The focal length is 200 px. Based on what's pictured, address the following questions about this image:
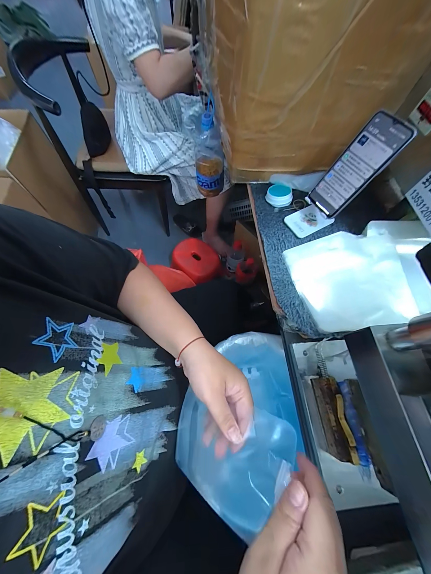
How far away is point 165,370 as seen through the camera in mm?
357

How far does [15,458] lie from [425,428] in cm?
38.3

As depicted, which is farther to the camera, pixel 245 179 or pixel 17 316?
pixel 245 179

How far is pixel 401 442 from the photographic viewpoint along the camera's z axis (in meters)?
0.229

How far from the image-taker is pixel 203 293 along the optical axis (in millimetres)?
625

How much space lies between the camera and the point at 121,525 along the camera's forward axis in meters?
0.232

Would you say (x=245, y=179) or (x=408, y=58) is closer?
(x=408, y=58)

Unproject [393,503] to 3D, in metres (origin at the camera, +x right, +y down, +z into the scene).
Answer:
(0.242, 0.294, 0.271)

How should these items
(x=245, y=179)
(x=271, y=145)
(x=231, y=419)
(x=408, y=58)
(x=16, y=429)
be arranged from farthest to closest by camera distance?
(x=245, y=179), (x=271, y=145), (x=408, y=58), (x=231, y=419), (x=16, y=429)

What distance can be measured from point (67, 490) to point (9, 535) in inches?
1.63

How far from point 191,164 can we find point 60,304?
819 mm

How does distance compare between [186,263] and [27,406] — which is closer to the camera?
[27,406]

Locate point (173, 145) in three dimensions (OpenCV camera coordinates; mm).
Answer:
(-174, -590, 826)

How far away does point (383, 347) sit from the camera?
19.7 centimetres

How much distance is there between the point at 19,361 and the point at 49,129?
1057 millimetres

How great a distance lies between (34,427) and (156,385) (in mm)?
164

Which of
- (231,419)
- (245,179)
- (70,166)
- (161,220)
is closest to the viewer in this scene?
(231,419)

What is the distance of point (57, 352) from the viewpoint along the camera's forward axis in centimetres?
21.6

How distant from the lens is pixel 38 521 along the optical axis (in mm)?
172

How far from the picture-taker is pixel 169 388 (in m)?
0.346

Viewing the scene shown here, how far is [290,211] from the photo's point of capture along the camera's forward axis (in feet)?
1.544

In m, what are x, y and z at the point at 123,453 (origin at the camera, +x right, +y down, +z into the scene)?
(-0.119, 0.216, 0.258)

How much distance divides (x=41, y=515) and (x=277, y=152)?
24.64 inches
